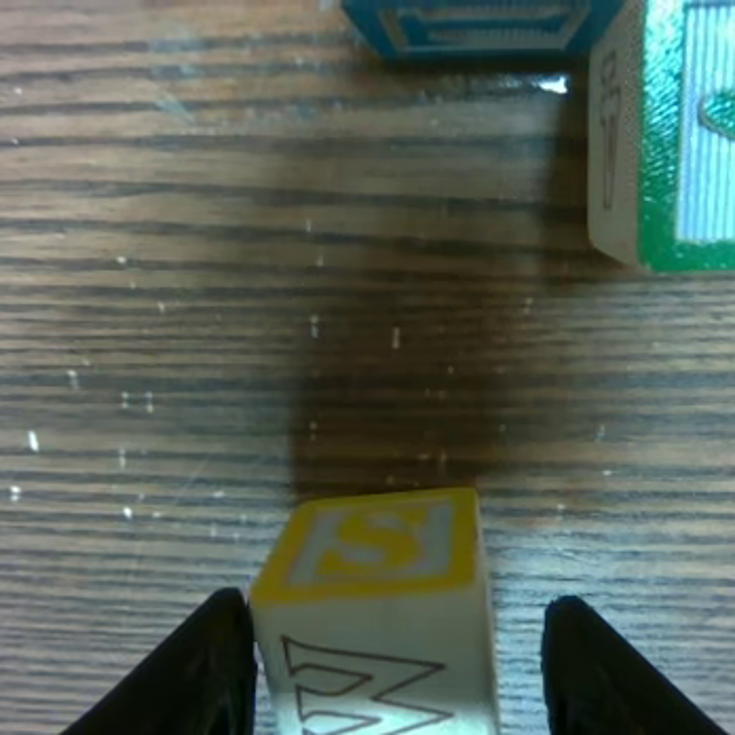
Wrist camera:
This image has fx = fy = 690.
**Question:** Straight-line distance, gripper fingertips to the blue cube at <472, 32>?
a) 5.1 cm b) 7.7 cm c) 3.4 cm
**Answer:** b

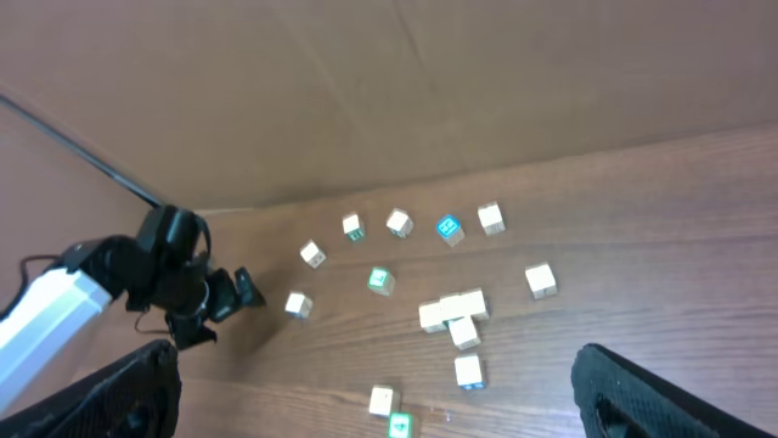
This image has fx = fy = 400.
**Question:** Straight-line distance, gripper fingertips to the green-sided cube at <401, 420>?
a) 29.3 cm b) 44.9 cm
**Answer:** b

